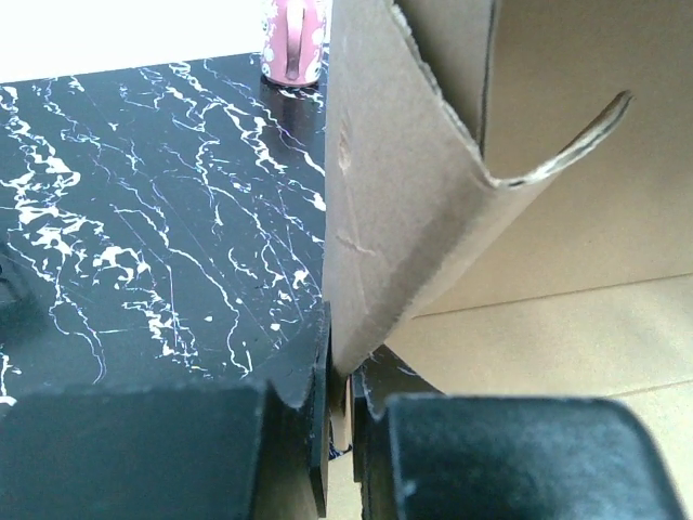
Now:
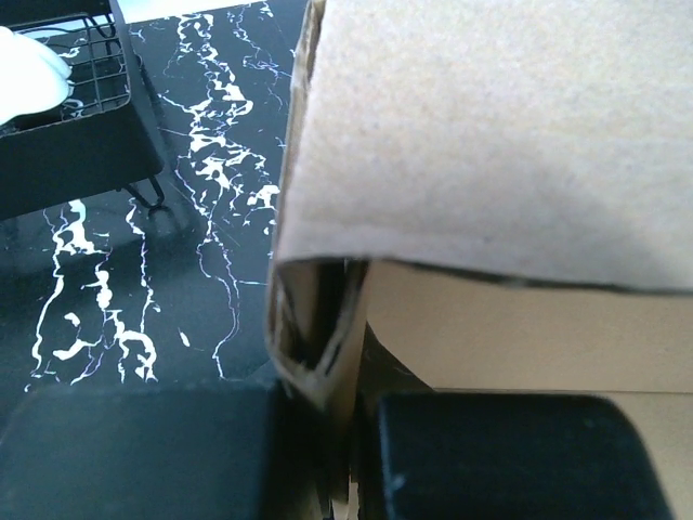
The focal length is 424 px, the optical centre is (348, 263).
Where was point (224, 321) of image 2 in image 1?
[91, 367]
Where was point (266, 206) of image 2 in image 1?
[112, 265]
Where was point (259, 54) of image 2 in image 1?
[77, 128]
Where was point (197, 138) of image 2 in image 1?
[26, 210]
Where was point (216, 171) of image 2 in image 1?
[53, 240]
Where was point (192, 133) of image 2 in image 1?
[18, 206]
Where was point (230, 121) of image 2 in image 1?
[59, 193]
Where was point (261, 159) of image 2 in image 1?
[99, 225]
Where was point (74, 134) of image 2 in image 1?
out of view
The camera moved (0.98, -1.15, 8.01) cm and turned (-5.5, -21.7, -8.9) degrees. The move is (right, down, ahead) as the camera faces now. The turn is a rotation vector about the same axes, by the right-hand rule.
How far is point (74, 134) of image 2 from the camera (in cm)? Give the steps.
Match in image 1: out of view, so can't triangulate
Estimated depth ~ 22.8 cm
